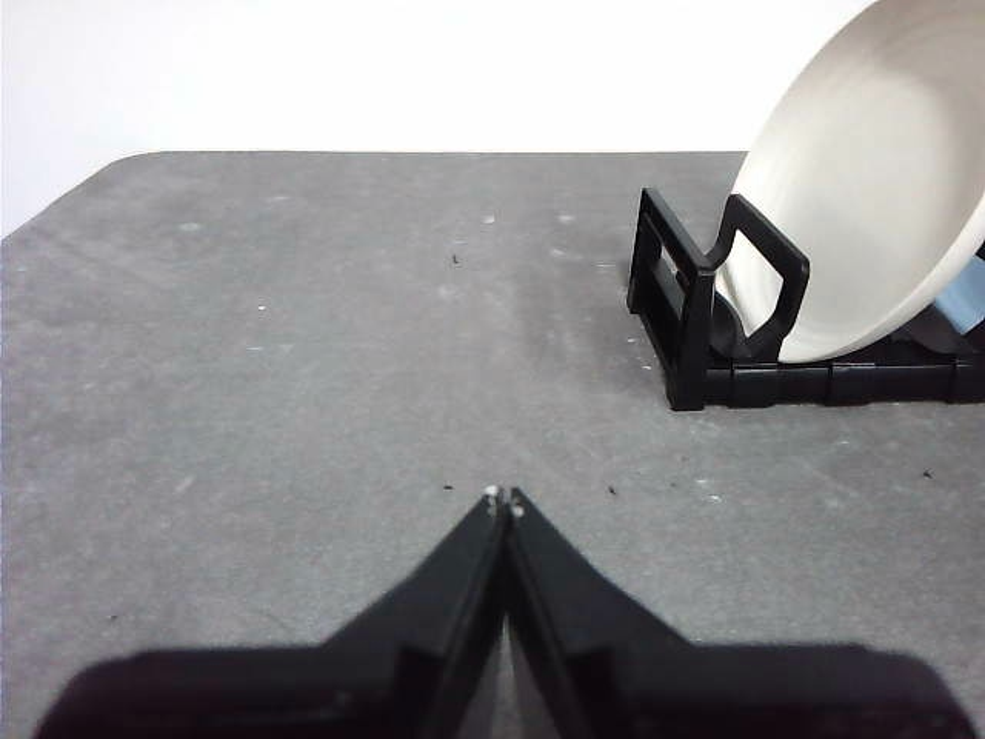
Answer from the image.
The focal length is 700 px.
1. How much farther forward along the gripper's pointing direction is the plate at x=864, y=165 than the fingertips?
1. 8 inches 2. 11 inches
2
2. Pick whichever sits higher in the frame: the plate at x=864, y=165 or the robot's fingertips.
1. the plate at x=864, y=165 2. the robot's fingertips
1
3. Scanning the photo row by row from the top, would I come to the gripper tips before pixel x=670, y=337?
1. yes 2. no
2
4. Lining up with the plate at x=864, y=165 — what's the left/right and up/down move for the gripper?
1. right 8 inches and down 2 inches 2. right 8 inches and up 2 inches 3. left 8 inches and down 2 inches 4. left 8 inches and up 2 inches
2
